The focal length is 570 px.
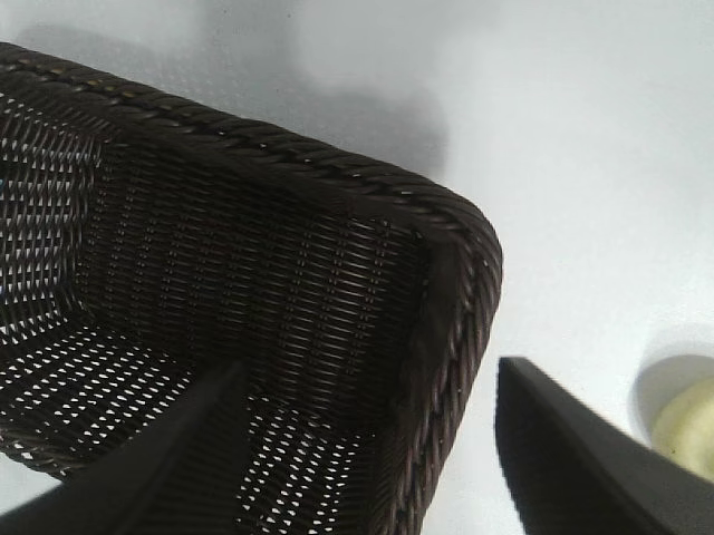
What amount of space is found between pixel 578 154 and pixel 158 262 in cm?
24.5

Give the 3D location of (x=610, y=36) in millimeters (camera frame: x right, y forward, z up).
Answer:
(126, 291, 110)

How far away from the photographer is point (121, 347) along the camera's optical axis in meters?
0.349

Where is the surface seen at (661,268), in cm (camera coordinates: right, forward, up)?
(15.1, 29.1, -0.7)

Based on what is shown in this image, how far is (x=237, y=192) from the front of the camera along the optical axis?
0.333 meters

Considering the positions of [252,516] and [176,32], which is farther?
[176,32]

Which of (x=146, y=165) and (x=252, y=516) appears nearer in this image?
(x=252, y=516)

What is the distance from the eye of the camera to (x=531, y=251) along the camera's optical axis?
30.3 cm

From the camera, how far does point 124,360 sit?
0.343 meters

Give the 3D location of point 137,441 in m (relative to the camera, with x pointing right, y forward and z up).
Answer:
(-0.033, 0.087, -0.028)

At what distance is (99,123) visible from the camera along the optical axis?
323 mm

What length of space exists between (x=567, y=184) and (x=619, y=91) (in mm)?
52

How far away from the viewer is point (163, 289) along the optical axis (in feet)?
1.136

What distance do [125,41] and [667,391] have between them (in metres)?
0.361

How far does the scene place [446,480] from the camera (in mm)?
320

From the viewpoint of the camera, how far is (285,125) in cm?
32.7

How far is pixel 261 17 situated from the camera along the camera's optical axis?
1.079 ft

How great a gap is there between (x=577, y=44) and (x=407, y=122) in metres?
0.093

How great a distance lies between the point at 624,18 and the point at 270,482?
0.966 ft

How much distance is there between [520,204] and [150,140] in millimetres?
214
